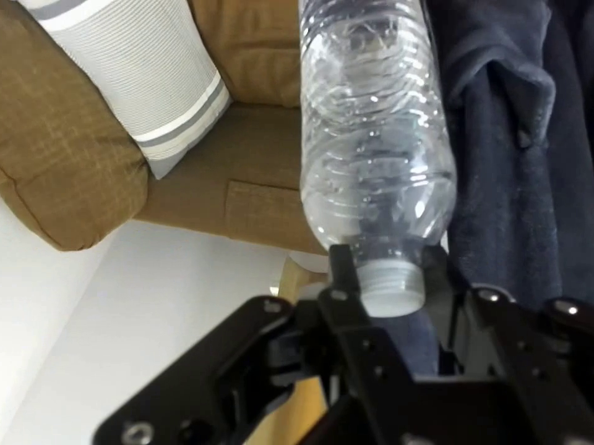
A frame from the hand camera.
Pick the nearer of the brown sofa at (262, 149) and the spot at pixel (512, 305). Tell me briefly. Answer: The spot at pixel (512, 305) is in front.
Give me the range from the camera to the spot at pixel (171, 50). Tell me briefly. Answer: The camera is 1006 millimeters from the spot at pixel (171, 50).
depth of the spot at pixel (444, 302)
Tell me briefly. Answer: About 140 millimeters from the camera.
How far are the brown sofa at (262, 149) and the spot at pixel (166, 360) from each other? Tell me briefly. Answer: Looks like 761 millimeters.
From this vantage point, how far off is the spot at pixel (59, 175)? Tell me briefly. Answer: 1038 millimeters from the camera.
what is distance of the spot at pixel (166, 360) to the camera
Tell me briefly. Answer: The depth is 1466 millimeters.
